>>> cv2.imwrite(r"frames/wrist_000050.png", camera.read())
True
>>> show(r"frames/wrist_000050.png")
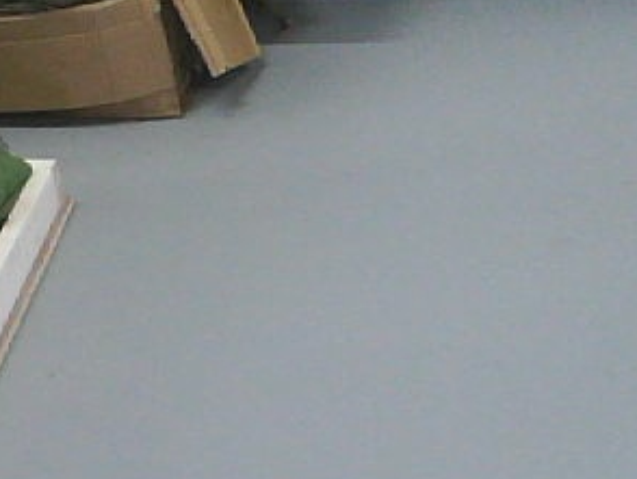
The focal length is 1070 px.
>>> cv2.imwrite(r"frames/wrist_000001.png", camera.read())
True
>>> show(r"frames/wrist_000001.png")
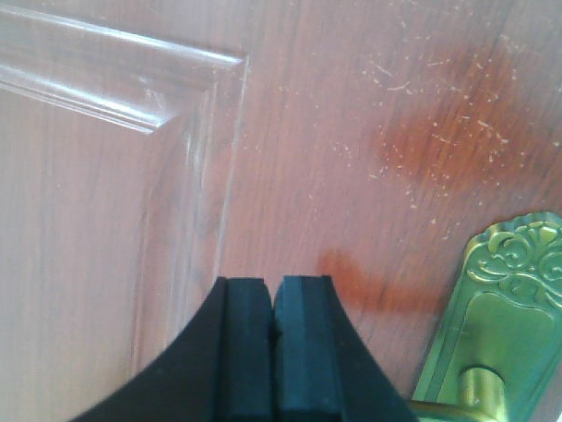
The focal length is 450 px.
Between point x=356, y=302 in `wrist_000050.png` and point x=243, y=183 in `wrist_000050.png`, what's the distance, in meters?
Estimated: 0.40 m.

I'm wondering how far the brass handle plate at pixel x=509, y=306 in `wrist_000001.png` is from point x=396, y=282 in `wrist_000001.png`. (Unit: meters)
About 0.04 m apart.

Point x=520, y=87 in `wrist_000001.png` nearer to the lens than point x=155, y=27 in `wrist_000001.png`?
Yes

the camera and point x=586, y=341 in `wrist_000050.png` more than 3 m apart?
No

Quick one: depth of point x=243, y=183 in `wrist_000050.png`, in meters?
Its depth is about 1.91 m.

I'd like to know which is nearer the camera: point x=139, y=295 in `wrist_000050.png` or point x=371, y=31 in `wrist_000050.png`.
Looks like point x=139, y=295 in `wrist_000050.png`.

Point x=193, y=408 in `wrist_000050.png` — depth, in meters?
Roughly 1.43 m from the viewpoint.

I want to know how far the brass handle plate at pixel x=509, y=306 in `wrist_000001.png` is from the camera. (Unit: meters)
Somewhere near 0.18 m.

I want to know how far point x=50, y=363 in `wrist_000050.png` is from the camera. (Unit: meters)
1.52 m, roughly.

